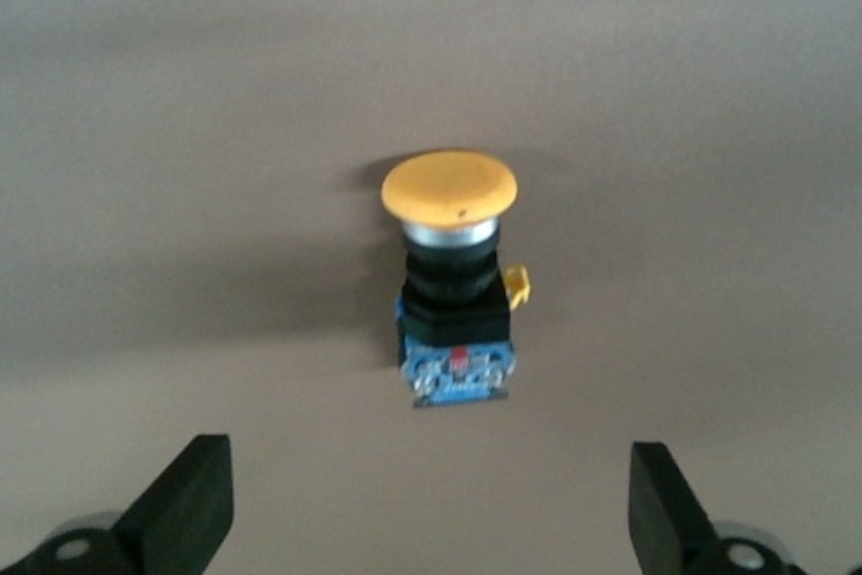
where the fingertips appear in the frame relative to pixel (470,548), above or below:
Above.
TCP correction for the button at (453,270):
0.4 centimeters right and 4.5 centimeters up.
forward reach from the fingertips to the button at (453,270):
4.0 centimeters.
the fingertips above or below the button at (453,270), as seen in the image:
Below.
